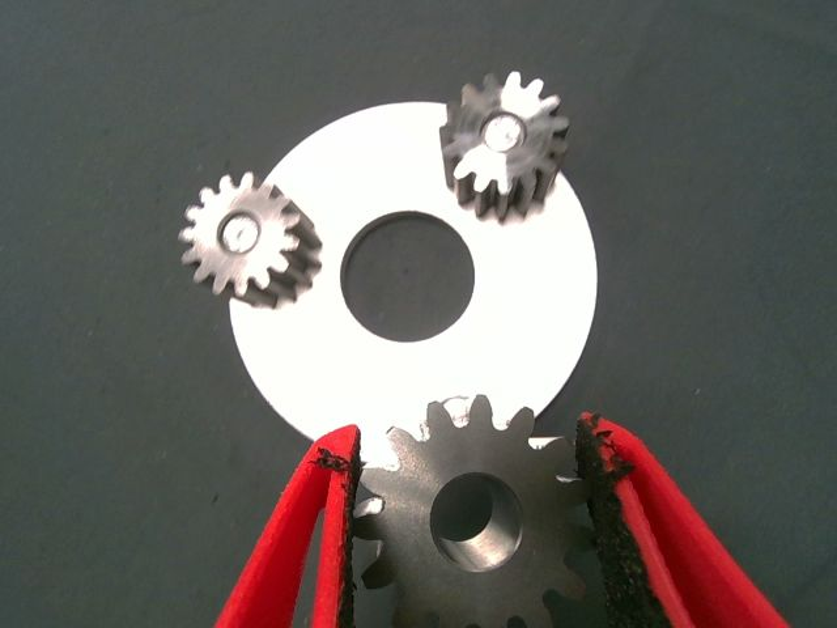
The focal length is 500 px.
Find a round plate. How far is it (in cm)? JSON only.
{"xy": [327, 373], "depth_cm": 18.1}
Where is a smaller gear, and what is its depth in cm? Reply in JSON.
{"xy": [254, 241], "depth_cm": 16.5}
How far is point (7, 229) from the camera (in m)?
0.204
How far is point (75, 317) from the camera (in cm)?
19.7
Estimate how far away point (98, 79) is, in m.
0.216
